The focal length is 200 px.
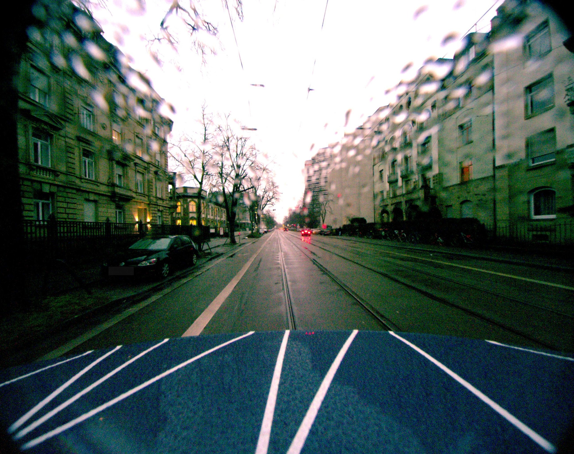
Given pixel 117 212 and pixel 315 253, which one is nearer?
pixel 315 253

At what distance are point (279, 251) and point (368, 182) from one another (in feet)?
112

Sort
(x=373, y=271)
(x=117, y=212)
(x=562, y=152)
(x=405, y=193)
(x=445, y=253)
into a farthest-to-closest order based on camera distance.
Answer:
1. (x=405, y=193)
2. (x=117, y=212)
3. (x=562, y=152)
4. (x=445, y=253)
5. (x=373, y=271)

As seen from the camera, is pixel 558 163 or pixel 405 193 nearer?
pixel 558 163

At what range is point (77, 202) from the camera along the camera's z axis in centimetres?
1488

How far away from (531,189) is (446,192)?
22.7 ft

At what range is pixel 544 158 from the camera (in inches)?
618

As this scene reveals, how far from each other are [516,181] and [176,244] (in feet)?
73.4

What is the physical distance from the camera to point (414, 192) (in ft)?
73.0

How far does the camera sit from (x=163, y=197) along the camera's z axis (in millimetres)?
25834

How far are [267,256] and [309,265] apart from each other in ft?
12.1

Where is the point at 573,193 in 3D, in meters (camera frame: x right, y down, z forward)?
(16.35, -2.05, 11.54)

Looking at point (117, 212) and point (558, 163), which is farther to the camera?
point (117, 212)

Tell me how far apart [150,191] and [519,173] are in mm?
33573

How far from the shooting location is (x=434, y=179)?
21588 mm

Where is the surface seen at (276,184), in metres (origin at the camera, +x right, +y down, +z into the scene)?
(-2.82, -10.95, 49.08)

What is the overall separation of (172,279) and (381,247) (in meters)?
14.3

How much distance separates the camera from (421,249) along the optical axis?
514 inches

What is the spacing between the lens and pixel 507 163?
585 inches

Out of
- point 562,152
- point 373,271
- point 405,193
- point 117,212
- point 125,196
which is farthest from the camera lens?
point 405,193

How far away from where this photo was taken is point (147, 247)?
8.34 m

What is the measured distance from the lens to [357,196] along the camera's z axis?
49226 mm

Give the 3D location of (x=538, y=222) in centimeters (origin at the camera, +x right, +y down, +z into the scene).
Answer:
(1658, -47, 1337)
